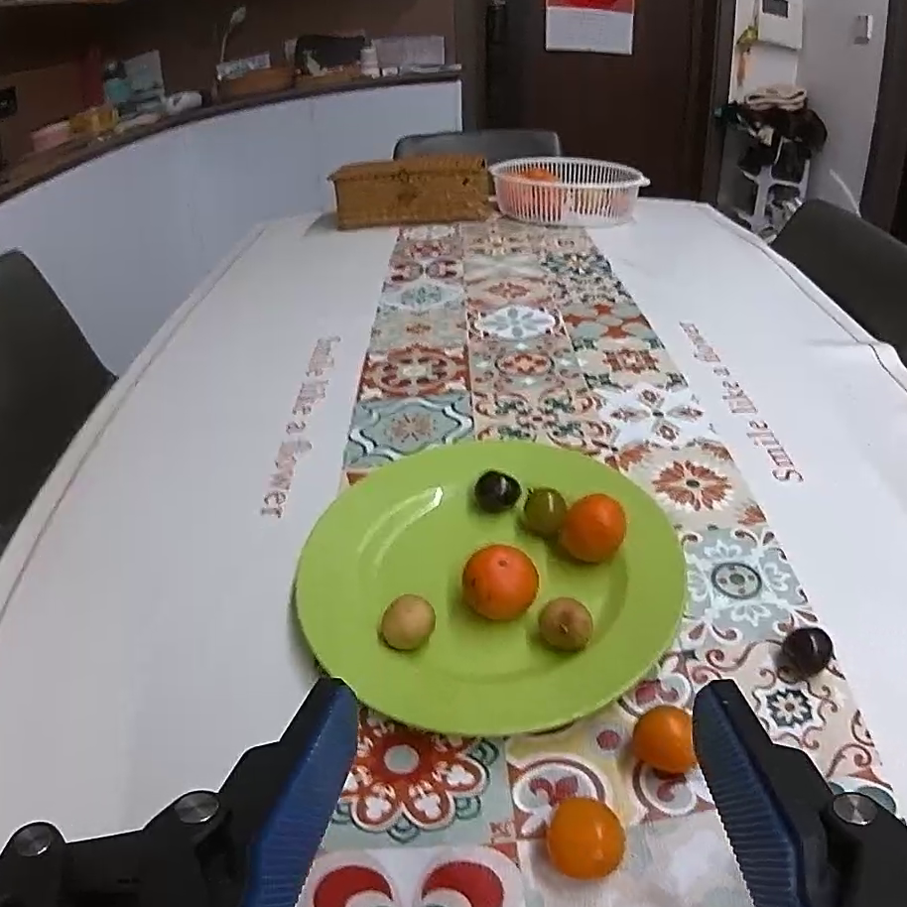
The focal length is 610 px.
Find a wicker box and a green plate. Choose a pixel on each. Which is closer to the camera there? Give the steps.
Wicker box: at (411, 190), depth ≈ 86.7 cm
Green plate: at (374, 652), depth ≈ 30.3 cm
Comparison: 30.3 < 86.7
Answer: green plate
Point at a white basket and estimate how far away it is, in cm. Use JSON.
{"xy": [568, 190], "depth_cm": 85.4}
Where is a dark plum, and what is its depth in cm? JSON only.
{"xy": [808, 649], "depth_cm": 29.8}
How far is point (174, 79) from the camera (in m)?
1.44
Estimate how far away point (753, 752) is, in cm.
9.3
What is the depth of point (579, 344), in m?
0.58
